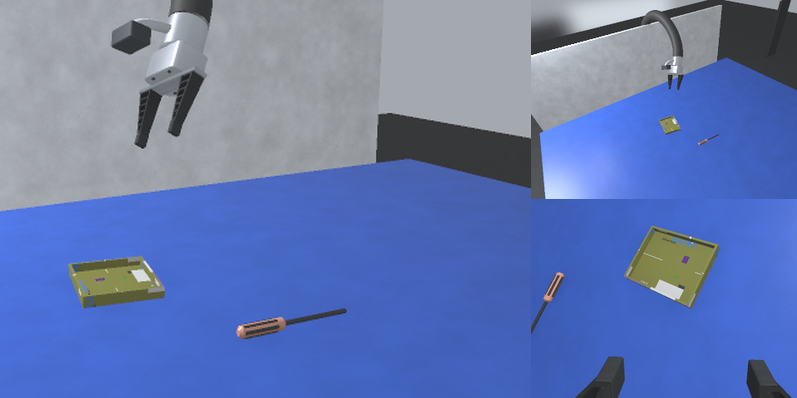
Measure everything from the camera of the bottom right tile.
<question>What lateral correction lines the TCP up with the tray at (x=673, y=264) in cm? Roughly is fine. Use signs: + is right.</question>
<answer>-2</answer>
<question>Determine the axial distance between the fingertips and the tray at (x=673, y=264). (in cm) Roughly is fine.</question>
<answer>20</answer>
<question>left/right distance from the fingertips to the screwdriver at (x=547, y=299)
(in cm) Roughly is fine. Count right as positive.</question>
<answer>-23</answer>
